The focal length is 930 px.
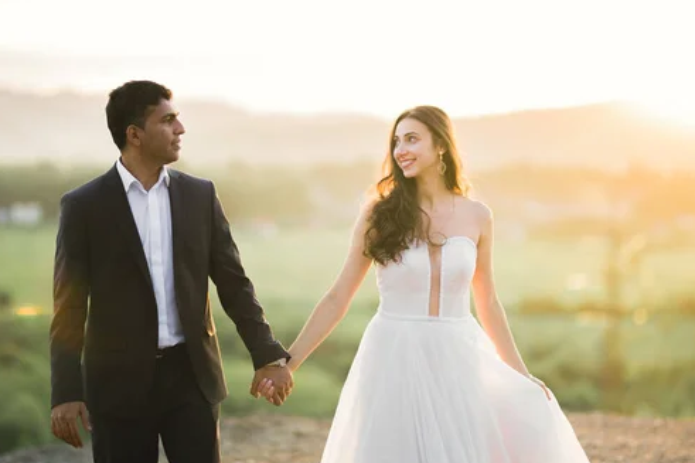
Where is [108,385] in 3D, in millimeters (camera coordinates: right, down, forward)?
(-1024, 660, 3938)

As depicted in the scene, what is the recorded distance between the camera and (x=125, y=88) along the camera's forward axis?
13.3 ft

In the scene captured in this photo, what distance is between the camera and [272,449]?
9.88 metres

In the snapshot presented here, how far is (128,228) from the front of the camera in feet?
12.9

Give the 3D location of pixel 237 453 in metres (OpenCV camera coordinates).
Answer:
(-1.15, 2.31, 9.60)

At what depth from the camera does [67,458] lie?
1018 cm

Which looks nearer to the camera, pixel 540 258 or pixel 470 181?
pixel 470 181

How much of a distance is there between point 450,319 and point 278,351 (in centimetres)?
95

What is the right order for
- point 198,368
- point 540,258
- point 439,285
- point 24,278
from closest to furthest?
point 198,368, point 439,285, point 24,278, point 540,258

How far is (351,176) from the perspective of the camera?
80.6 ft

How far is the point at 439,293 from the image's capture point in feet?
15.6

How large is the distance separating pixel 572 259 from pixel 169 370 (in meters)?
20.0

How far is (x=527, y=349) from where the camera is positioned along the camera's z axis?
21.1m

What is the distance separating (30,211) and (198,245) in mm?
17113

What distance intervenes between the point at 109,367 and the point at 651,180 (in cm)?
2158

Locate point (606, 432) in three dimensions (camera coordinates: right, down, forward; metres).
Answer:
(2.83, 2.20, 10.24)

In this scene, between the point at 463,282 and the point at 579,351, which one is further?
the point at 579,351

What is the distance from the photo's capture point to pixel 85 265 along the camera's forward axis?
3911mm

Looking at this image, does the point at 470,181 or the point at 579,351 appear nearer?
the point at 470,181

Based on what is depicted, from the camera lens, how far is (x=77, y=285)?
153 inches

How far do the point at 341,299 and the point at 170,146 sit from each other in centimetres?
138

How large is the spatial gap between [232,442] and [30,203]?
1130cm

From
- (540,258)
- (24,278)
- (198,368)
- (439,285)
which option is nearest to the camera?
(198,368)
